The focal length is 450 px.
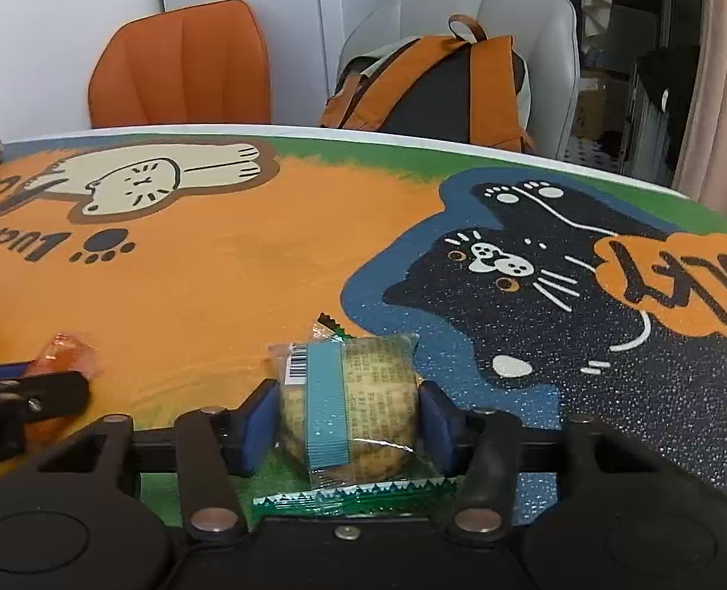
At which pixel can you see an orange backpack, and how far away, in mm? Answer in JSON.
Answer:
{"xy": [430, 85], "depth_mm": 624}

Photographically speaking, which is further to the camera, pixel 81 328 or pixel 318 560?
pixel 81 328

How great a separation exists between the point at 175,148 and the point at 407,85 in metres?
0.380

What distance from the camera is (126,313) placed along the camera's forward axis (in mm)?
221

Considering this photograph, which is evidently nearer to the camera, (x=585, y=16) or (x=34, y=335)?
(x=34, y=335)

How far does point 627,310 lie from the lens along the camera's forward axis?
0.204 metres

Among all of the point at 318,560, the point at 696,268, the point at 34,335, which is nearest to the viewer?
the point at 318,560

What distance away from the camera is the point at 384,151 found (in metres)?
0.372

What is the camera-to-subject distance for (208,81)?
0.941 meters

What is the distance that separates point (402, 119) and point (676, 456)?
58.7 cm

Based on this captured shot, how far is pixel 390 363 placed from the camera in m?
0.142

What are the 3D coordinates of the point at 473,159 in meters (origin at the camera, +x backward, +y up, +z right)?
(-0.353, 0.111, 0.092)

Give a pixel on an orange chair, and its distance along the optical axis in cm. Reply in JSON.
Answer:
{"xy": [181, 66], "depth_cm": 93.8}

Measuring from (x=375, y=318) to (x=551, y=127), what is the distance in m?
0.529

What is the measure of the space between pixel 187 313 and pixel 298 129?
28.4cm

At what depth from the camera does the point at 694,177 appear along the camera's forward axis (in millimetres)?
1108

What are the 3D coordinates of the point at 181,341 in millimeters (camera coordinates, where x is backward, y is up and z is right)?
(-203, -23, -87)

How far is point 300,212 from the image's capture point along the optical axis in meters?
0.296

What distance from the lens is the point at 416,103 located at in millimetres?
623

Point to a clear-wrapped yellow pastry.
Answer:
[352, 403]
